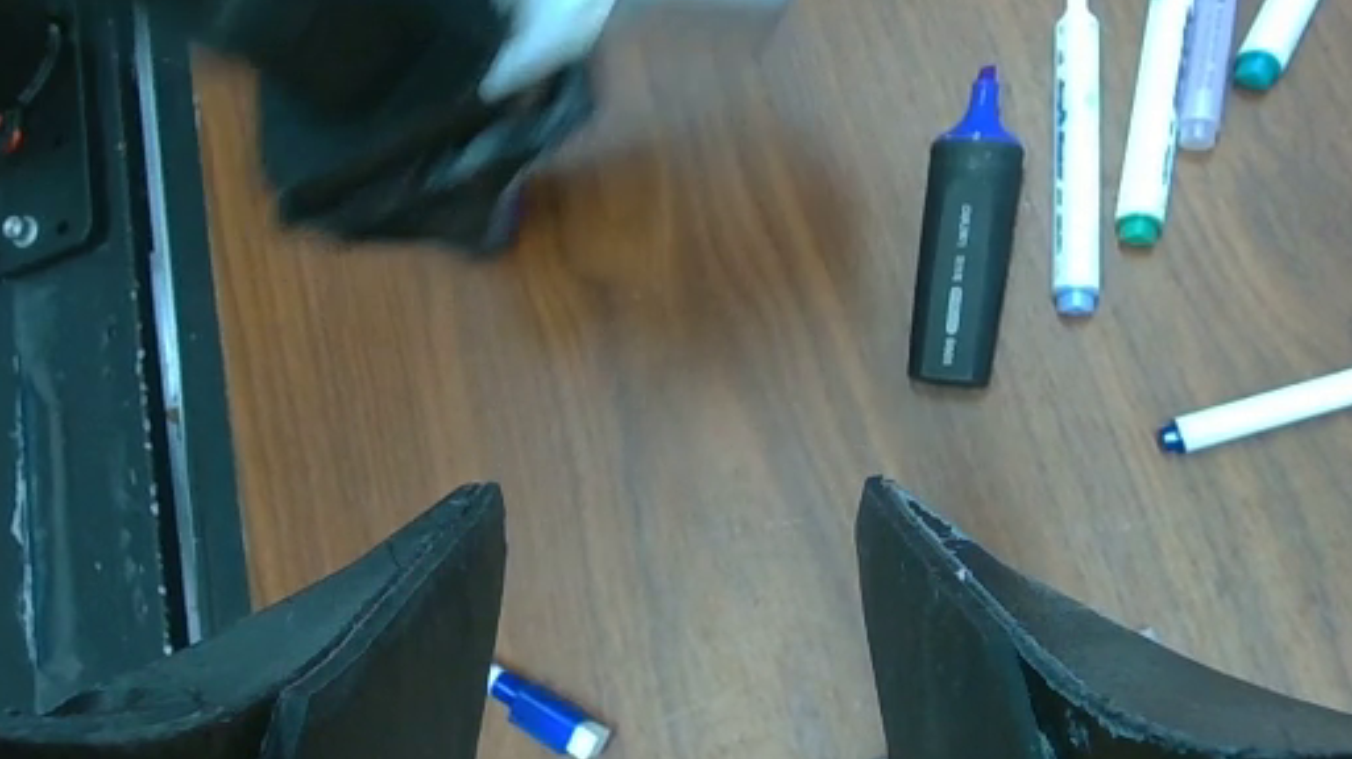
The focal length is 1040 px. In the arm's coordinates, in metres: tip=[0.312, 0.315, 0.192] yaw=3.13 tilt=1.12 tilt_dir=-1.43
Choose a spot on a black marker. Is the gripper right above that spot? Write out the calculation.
Black marker: pixel (965, 259)
Spot straight below the gripper: (857, 561)
Error right in the picture ≈ 0.038 m
Error up in the picture ≈ 0.086 m
Picture right, in the arm's axes = (cos(yaw), sin(yaw)) = (cos(3.13), sin(3.13)) = (-1.000, 0.012)
Picture up, in the arm's axes = (-sin(yaw), cos(yaw)) = (-0.012, -1.000)
Move = error right * picture right + error up * picture up = 0.038 * (-1.000, 0.012) + 0.086 * (-0.012, -1.000) = (-0.039, -0.086) m
New position = tip + move = (0.312, 0.315) + (-0.039, -0.086) = (0.273, 0.229) m
Length of the move = sqrt((-0.039)^2 + (-0.086)^2) = 0.094 m
Lined up (within 0.02 m)? 0.094 >= 0.02, so no
